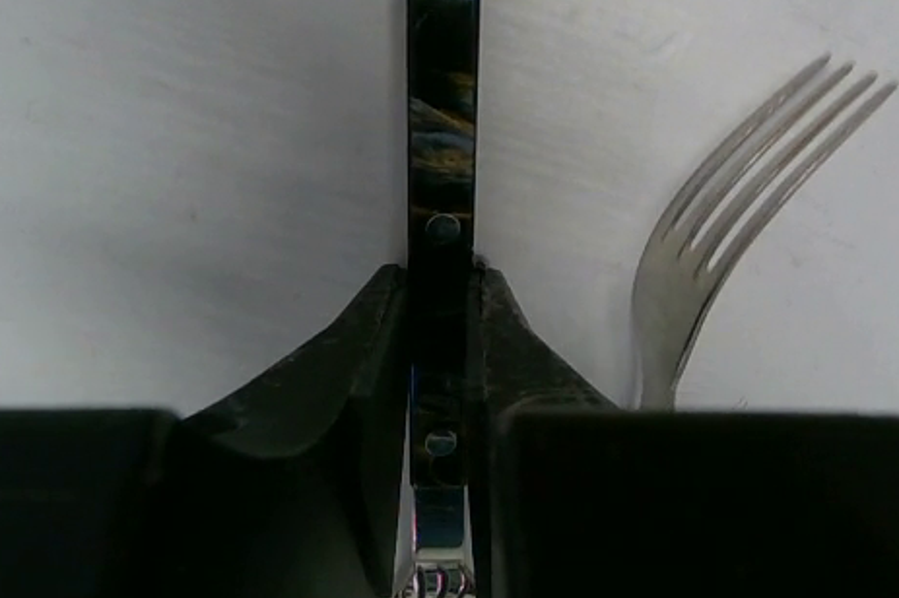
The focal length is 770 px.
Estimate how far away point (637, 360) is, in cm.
16.2
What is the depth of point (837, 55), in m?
0.140
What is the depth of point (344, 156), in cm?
14.0
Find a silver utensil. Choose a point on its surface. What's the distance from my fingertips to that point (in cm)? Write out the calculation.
Where the fingertips would meet: pixel (441, 285), depth ≈ 14.9 cm
Silver utensil: pixel (719, 212), depth ≈ 15.0 cm
Ahead = object depth − fingertip depth = 15.0 − 14.9 = 0.1 cm
Right of the fingertips ≈ 5.5 cm
Down from the fingertips ≈ -1.4 cm
Total distance = √(ahead² + right² + down²) = √(0.1² + 5.5² + (-1.4)²) = 5.7 cm
